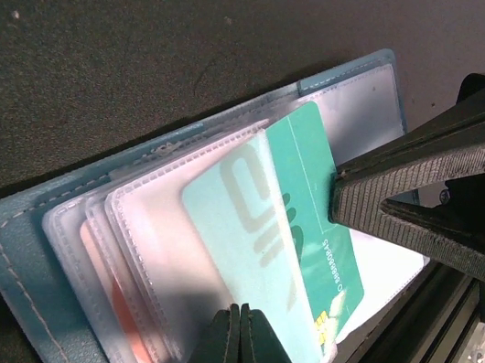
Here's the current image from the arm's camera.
Operator: Which side of the photo is the card holder located at (x=7, y=238) not on, left or right?
Robot: right
Operator: With x increasing rightward, is the step dx from the card holder located at (x=7, y=238) to the image centre positive?
Robot: yes
